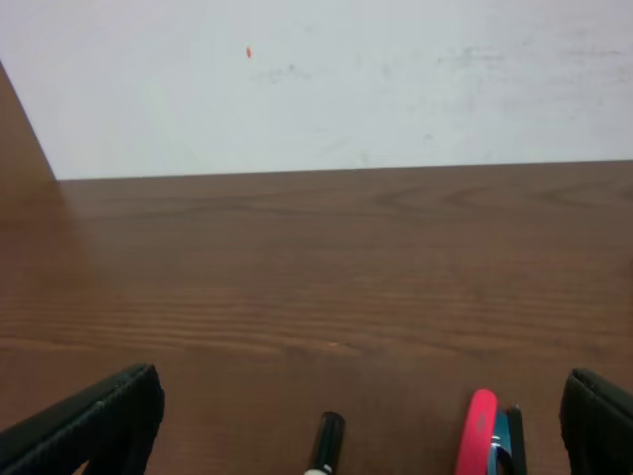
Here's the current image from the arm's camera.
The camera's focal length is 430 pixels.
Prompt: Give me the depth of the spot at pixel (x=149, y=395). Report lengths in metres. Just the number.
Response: 0.097

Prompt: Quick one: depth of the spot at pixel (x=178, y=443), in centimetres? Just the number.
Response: 27.6

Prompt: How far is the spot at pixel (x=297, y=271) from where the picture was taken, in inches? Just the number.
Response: 16.5

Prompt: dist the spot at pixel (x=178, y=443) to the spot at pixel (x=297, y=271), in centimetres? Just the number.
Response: 18.5

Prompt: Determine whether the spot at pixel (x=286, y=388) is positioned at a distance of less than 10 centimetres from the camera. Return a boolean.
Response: False

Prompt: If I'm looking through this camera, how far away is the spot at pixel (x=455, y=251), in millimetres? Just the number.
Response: 414

